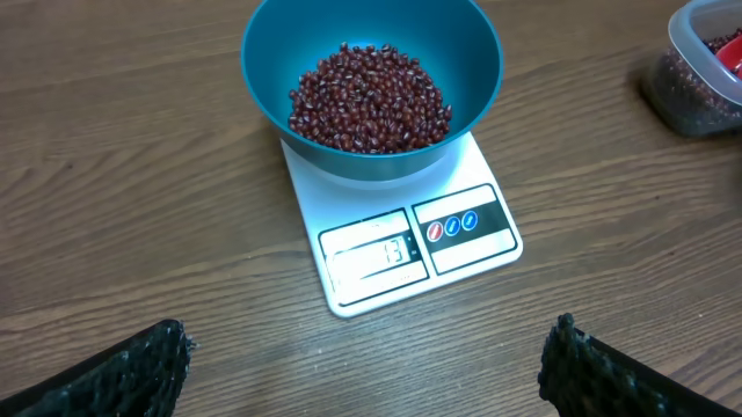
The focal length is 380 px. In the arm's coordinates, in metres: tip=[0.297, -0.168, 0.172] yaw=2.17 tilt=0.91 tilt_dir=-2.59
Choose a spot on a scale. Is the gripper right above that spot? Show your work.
Scale: pixel (399, 250)
Spot straight below the gripper: (354, 373)
Gap right in the picture ≈ 0.031 m
Gap up in the picture ≈ 0.082 m
Picture right, in the arm's axes = (cos(yaw), sin(yaw)) = (cos(2.17), sin(2.17)) = (-0.564, 0.826)
Picture up, in the arm's axes = (-sin(yaw), cos(yaw)) = (-0.826, -0.564)
Move = gap right · picture right + gap up · picture up = 0.031 · (-0.564, 0.826) + 0.082 · (-0.826, -0.564) = (-0.085, -0.021) m
Target = tip + move = (0.297, -0.168) + (-0.085, -0.021) = (0.212, -0.189) m
Length of the move = √((-0.085)² + (-0.021)²) = 0.088 m
Lined up (within 0.02 m)? 0.088 ≥ 0.02, so no
